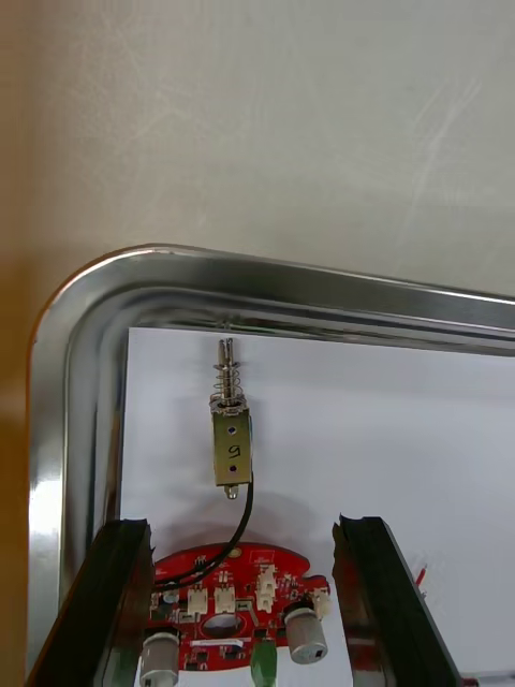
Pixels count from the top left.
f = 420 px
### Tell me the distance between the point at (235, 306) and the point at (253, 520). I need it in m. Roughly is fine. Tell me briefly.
0.10 m

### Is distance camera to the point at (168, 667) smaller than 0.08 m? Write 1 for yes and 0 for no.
0

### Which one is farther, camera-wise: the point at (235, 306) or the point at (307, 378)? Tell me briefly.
the point at (307, 378)

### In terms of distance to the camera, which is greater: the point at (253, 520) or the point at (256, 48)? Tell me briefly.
Farther: the point at (253, 520)

